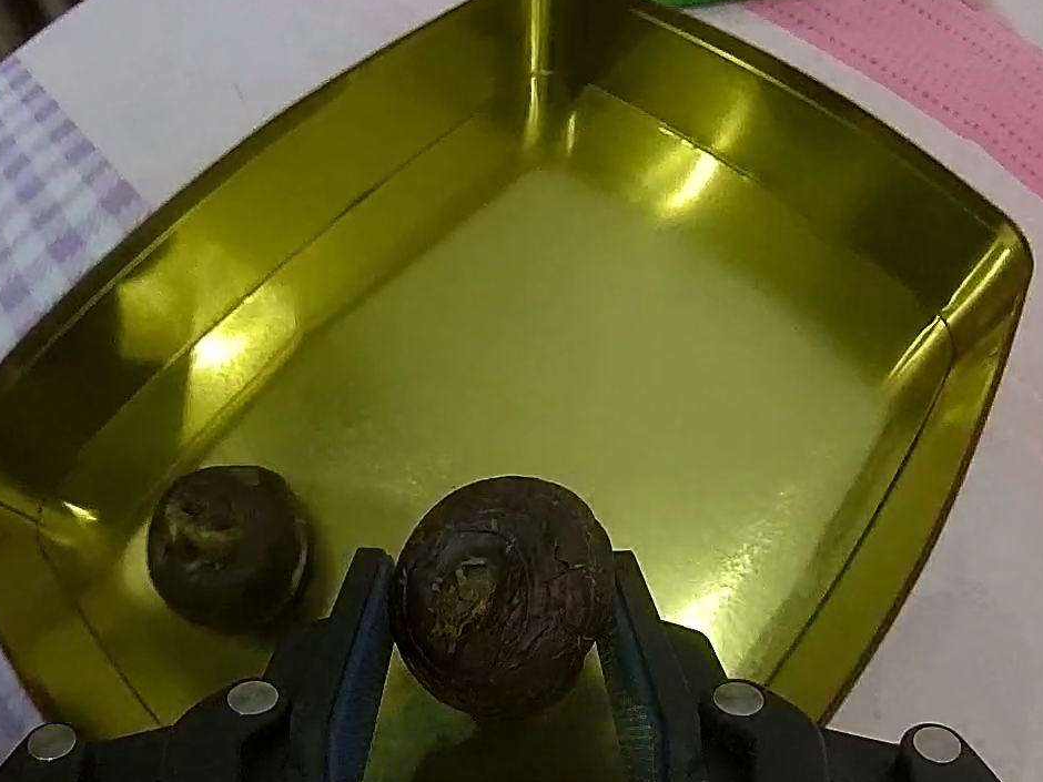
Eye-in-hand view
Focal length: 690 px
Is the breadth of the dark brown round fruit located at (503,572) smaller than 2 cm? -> no
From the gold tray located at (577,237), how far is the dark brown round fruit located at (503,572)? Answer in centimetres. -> approximately 12.3 cm
